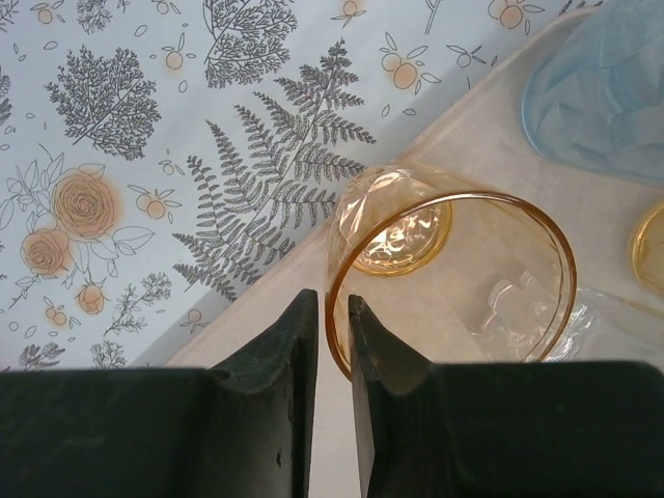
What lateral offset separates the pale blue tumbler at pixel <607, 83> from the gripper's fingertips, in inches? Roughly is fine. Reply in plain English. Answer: To be in line with the pale blue tumbler at pixel <607, 83>, the fingertips should slide 3 in right.
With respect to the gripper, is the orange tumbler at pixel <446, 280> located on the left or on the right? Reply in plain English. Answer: The lateral correction needed for the orange tumbler at pixel <446, 280> is to the right.
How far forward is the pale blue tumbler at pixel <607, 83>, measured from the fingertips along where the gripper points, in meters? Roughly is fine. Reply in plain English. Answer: The gripper's remaining advance to be level with the pale blue tumbler at pixel <607, 83> is 0.04 m.
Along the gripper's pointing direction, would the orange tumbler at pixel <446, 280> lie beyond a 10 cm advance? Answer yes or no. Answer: no
